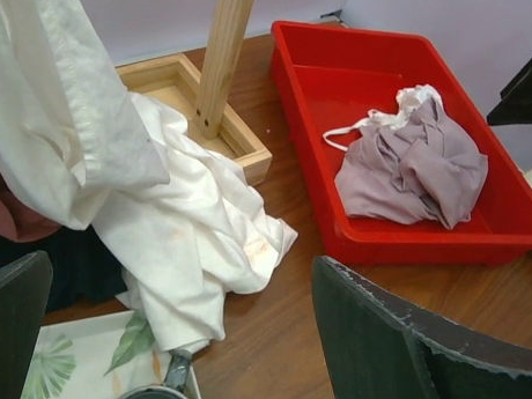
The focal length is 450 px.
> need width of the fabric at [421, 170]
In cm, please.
Roughly 18 centimetres
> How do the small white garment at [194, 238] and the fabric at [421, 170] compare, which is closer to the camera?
The small white garment
